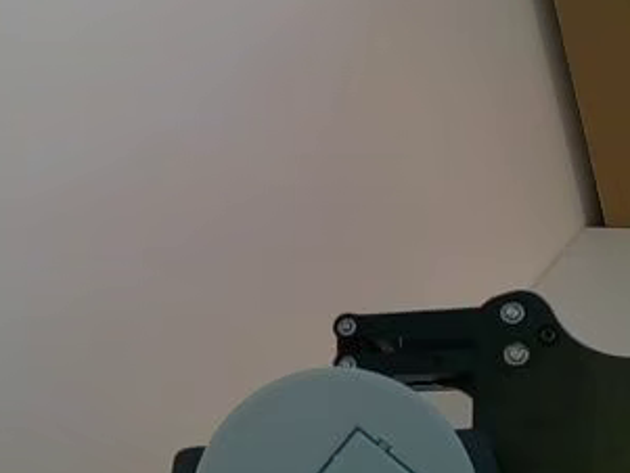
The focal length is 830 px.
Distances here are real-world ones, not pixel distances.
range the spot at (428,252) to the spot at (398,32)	19.0 cm
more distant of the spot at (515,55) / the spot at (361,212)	the spot at (515,55)
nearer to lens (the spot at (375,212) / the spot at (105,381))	the spot at (105,381)
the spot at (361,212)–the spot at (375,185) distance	2.8 cm
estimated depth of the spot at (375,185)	67.1 cm
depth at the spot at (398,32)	68.3 cm
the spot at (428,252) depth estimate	72.3 cm
